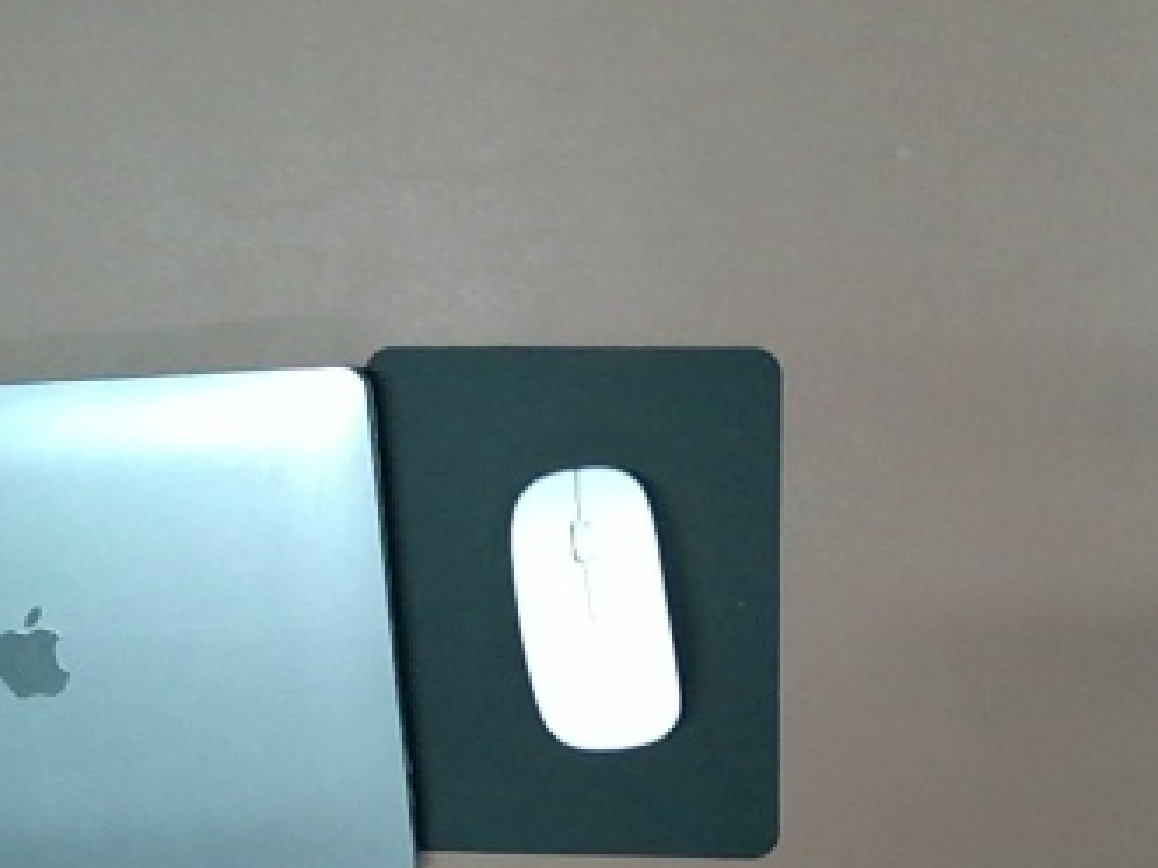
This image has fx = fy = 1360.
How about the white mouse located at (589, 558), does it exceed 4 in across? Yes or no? No
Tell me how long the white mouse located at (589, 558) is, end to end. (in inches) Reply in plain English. Probably 4.4 in.
